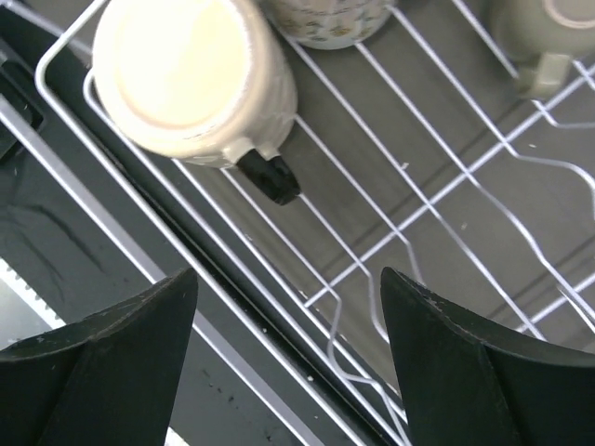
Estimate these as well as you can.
If I wanted my jaws lined up with the speckled mug at pixel [321, 23], how far would I slide sideways? right by 0.017 m
Relative to my gripper, is the cream mug at pixel [195, 84] on the left or the right? left
camera to the speckled mug at pixel [321, 23] distance pls 0.189 m
Left/right offset of the handle at pixel [271, 176] with respect to the end effector? left by 0.009 m
